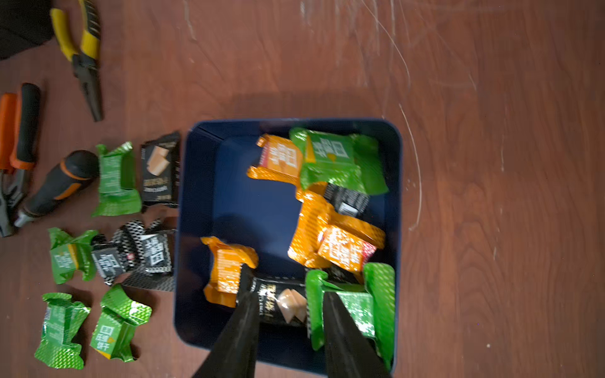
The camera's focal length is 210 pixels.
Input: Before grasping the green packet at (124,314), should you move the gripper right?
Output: no
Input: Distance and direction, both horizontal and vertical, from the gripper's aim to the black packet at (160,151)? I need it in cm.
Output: left: 15.8 and up: 1.0
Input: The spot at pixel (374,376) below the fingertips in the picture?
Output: yes
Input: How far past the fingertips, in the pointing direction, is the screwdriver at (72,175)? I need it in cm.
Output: 16.5
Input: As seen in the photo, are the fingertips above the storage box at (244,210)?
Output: no
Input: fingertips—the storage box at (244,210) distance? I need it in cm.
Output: 15.4
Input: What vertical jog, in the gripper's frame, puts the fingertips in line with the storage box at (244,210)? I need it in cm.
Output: down: 4.0
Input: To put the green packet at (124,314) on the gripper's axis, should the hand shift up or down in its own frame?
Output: down
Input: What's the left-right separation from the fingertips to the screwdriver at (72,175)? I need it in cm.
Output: left: 26.4
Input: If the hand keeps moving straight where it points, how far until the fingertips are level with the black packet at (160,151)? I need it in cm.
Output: 17.6
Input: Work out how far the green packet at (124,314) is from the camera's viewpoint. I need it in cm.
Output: 24.4
